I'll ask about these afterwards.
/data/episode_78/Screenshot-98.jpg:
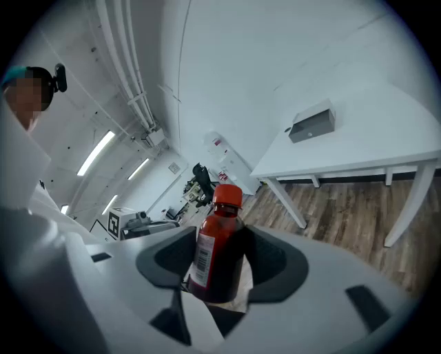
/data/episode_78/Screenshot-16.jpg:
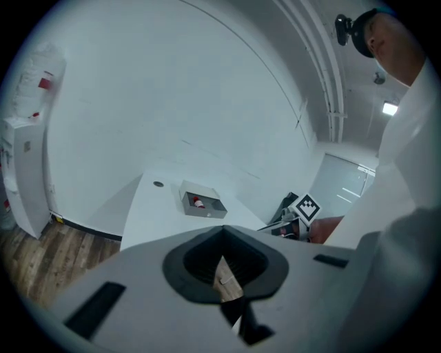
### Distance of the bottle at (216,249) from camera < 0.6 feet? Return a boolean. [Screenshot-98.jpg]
True

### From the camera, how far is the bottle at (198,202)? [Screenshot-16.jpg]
Approximately 1.8 feet

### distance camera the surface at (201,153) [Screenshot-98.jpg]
Approximately 8.3 feet

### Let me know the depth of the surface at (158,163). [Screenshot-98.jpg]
Approximately 13.0 feet

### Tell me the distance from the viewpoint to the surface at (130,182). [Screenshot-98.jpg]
Approximately 11.4 feet

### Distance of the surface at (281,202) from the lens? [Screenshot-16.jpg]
Approximately 6.3 feet

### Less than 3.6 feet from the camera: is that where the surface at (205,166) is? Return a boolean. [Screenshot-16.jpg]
True

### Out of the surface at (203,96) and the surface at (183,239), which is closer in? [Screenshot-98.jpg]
The surface at (183,239)

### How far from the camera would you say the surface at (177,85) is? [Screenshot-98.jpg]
Approximately 3.7 feet

